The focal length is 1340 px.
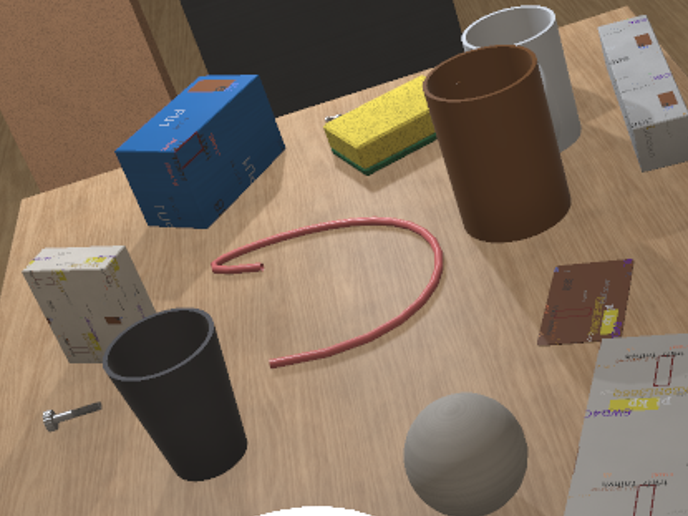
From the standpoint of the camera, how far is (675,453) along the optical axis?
695mm

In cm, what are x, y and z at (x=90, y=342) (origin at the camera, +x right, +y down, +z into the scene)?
(-17.8, 6.0, 95.7)

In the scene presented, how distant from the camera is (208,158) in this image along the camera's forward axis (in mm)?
1085

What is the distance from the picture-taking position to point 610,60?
104.3 centimetres

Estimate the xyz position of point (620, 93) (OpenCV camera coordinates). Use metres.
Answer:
(0.208, -0.124, 0.993)

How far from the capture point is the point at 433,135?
1.098 metres

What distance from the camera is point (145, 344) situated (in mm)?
825

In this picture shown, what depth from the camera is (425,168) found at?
1066 mm

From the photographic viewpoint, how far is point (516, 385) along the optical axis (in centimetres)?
80.3

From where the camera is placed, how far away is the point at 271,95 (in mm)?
2652

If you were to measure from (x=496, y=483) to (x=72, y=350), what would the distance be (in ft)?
1.304

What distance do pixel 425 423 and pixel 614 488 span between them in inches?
4.10
